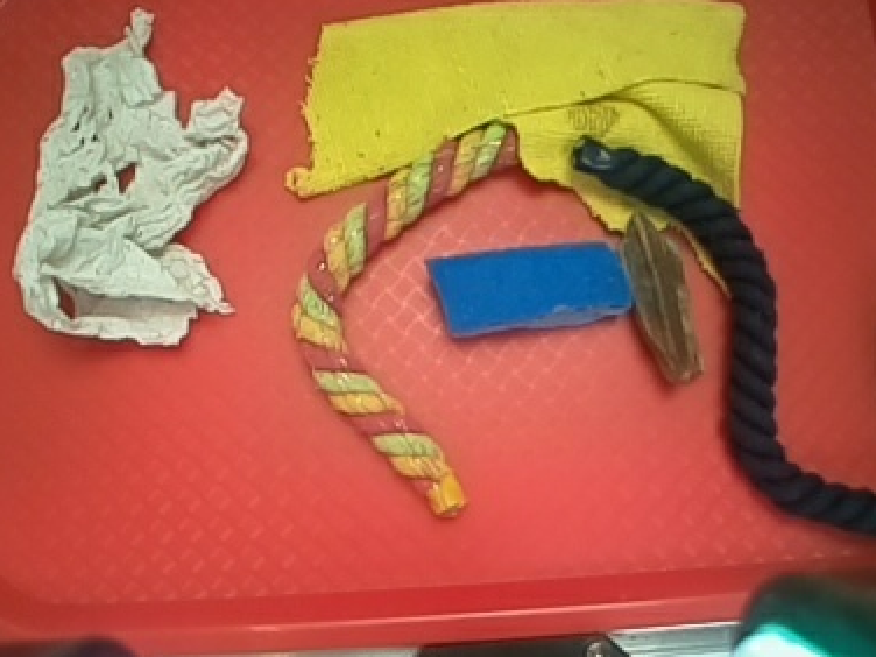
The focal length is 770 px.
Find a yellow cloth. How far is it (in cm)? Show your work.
Location: (634, 71)
Edge pixels: (306, 115), (742, 115)
Size in pixels = 742 - 306 = 436 px
Real size ≈ 16.6 cm
Distance from the camera = focal length × real size / size in pixels = 770 × 16.6 / 436 = 29.3 cm
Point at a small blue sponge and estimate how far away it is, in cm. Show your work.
Location: (553, 285)
Edge pixels: (439, 298), (625, 278)
Size in pixels = √((625 - 439)² + (298 - 278)²) = 187 px
Real size ≈ 6.8 cm
Distance from the camera = focal length × real size / size in pixels = 770 × 6.8 / 187 = 28.0 cm
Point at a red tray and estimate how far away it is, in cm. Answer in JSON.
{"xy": [164, 499], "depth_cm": 28.9}
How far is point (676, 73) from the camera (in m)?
0.286
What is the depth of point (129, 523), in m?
0.288
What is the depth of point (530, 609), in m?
0.273
